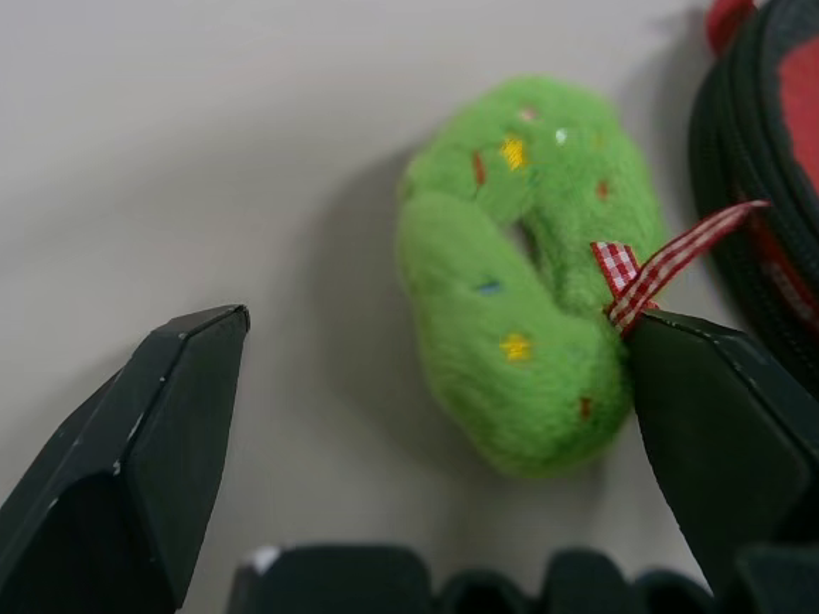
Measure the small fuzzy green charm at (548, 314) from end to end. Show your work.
True size: about 7.0 cm
Edges: (494, 91), (583, 459)
Size in the image = sqrt((583 - 494)^2 + (459 - 91)^2) = 379 px
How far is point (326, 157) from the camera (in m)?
0.125
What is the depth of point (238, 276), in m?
0.112
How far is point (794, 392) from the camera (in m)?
0.067
